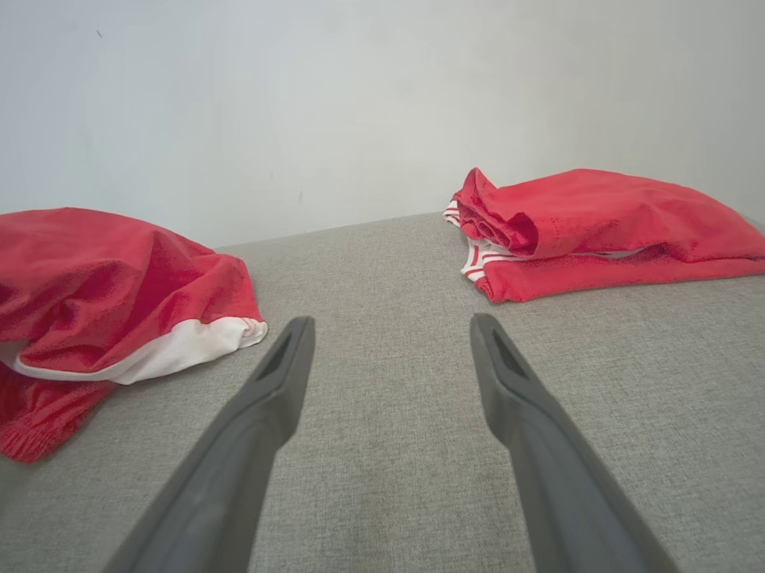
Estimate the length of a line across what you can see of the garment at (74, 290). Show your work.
Real size ≈ 13.7 cm
Opposite edges: (70, 207), (82, 424)
Size in the image = √((82 - 70)² + (424 - 207)²) = 217 px
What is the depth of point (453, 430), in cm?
19.3
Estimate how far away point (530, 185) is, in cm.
35.9
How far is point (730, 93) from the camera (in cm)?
54.5
